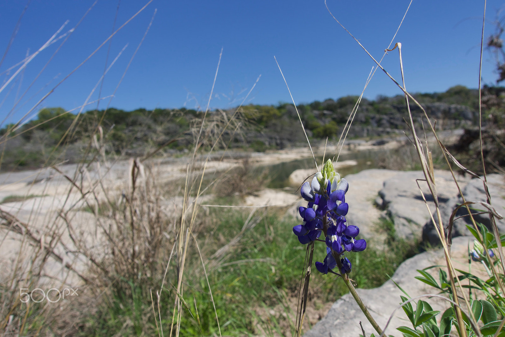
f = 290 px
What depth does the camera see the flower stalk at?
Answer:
About 23.5cm.
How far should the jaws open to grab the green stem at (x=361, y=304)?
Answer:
roughly 0.4cm
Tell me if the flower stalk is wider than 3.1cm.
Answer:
yes
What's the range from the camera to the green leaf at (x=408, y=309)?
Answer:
24.1cm from the camera.
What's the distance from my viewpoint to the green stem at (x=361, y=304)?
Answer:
Looks like 21.0cm.
